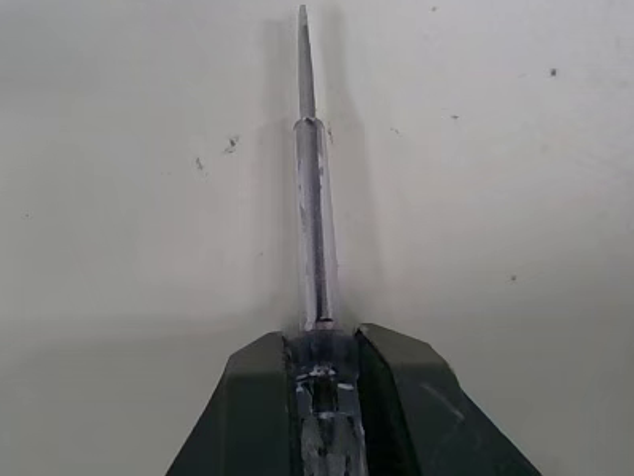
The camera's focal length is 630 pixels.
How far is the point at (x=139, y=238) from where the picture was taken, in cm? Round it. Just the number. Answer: 11
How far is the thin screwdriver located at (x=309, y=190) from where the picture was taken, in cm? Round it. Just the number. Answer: 10
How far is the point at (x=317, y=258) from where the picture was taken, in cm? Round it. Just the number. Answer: 10
